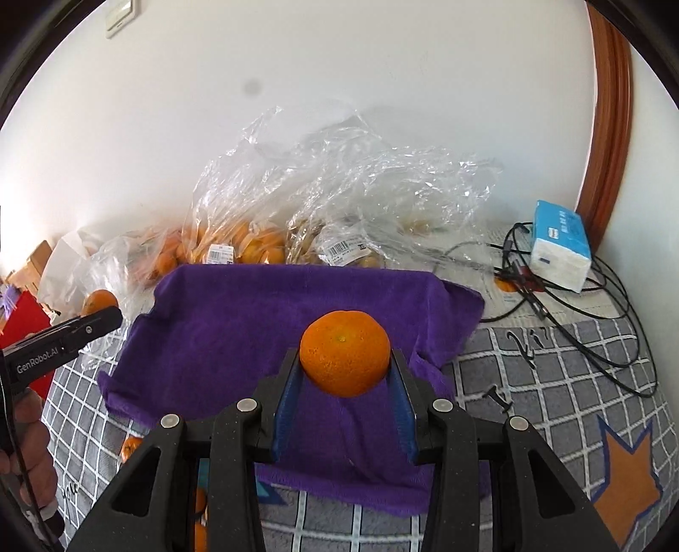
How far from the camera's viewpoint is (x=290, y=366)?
10.0cm

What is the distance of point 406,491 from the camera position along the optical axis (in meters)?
0.124

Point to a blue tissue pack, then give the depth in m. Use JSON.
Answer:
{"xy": [559, 247], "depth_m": 0.238}

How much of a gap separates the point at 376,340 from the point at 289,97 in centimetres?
34.3

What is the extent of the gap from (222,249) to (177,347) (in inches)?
5.86

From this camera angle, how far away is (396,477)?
5.96 inches

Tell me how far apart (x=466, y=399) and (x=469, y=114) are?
0.358m

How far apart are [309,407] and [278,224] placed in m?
0.250

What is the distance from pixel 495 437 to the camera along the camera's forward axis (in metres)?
0.062

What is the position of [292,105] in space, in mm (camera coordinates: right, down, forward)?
(-71, -252, 288)

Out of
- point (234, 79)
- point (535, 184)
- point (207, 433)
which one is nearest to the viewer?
point (207, 433)

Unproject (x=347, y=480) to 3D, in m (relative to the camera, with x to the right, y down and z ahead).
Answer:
(0.002, 0.143, 0.158)

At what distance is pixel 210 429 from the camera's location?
65 millimetres

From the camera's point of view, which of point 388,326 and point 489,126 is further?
point 489,126

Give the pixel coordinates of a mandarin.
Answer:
[99,301]

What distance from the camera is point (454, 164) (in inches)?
9.40

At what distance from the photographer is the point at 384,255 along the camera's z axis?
0.288m

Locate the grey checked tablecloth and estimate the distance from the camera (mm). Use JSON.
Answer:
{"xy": [552, 381], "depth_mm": 183}

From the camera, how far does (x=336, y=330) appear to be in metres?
0.108

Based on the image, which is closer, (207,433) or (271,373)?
(207,433)
